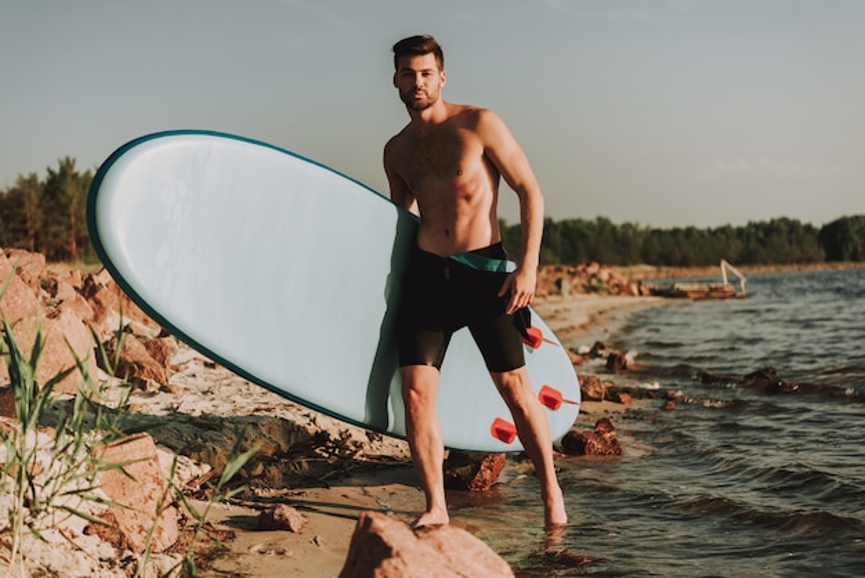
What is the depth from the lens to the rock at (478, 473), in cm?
432.4
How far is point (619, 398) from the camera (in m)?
7.566
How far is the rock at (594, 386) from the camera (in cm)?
746.9
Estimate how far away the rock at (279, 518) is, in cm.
329.7
